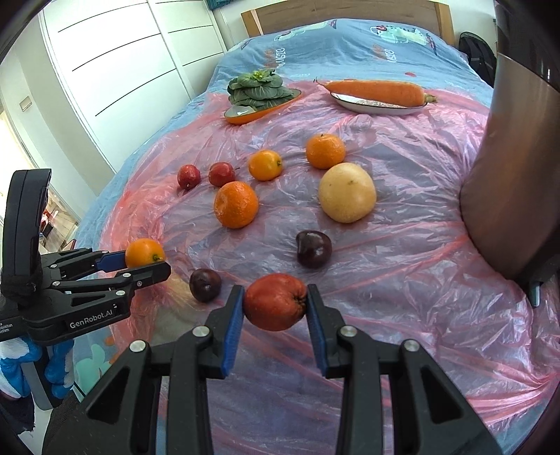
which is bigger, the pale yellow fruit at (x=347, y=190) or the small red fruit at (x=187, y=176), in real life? the pale yellow fruit
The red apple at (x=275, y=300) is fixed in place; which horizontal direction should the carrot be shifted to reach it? left
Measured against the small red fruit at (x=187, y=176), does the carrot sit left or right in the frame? right
